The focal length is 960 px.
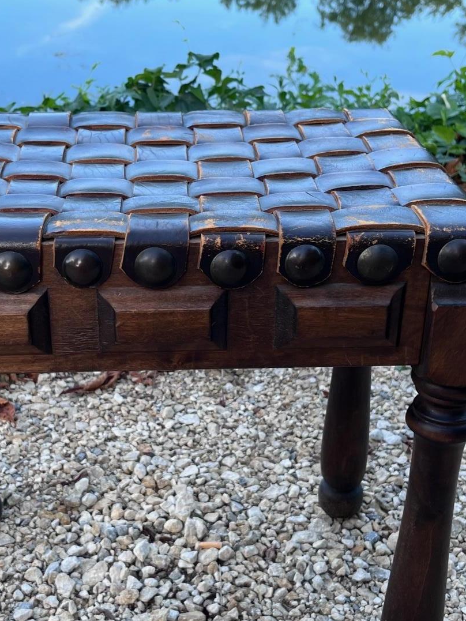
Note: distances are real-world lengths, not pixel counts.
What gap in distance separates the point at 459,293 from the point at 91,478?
1.12m

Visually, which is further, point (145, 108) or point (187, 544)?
point (145, 108)

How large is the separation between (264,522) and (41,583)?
465 millimetres

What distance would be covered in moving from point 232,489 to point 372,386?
1.95 feet

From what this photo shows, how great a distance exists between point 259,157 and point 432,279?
377mm

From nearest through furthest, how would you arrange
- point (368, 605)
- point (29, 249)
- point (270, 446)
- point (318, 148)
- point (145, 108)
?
point (29, 249) → point (318, 148) → point (368, 605) → point (270, 446) → point (145, 108)

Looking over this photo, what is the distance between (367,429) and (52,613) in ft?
2.23

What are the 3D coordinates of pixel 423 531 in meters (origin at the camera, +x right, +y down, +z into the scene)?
(0.26, 0.30, 1.34)

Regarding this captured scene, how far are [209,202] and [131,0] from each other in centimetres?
654

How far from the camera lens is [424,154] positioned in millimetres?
1447

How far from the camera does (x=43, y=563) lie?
183 centimetres

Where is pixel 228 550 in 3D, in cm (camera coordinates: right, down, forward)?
(-1, 47, 187)

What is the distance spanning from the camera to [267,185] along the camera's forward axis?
1.32 m

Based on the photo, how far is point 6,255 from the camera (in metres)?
1.12

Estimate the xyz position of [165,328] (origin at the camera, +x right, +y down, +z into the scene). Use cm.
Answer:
(-8, 2, 118)

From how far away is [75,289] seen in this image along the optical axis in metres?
1.17

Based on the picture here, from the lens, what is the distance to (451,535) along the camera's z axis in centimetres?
185

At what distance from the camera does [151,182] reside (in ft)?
4.39

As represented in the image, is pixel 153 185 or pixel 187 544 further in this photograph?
pixel 187 544

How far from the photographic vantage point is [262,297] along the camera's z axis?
3.92ft

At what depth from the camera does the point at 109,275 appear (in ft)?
3.79

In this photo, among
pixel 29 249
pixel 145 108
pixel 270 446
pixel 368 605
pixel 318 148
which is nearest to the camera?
pixel 29 249

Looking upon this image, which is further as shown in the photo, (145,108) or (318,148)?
(145,108)
